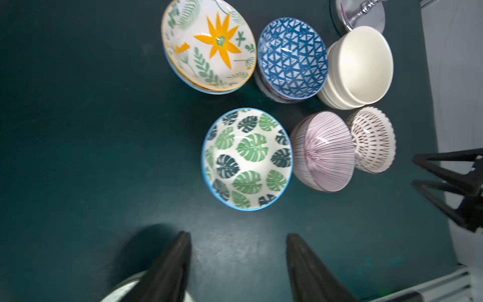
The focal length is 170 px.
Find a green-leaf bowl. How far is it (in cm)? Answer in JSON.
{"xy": [246, 158], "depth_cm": 26.3}
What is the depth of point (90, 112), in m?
0.224
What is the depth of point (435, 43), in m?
0.494
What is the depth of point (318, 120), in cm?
26.2
